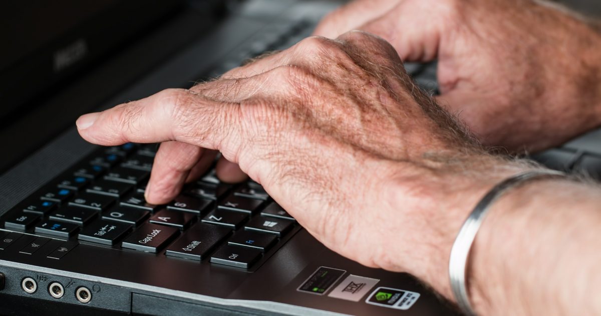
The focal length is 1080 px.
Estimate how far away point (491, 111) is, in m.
0.56
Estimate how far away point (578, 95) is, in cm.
59.0
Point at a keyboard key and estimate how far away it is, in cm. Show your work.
Position in the image: (198, 242)
Edge pixels: (166, 255), (228, 229)
Span in the image = sqrt((228 - 166)^2 + (255 - 229)^2) = 67 px
True span: about 2.9 cm
Distance from the camera = focal length * true span / span in the image = 1080 * 2.9 / 67 = 46.7 cm
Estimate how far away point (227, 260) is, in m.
0.46
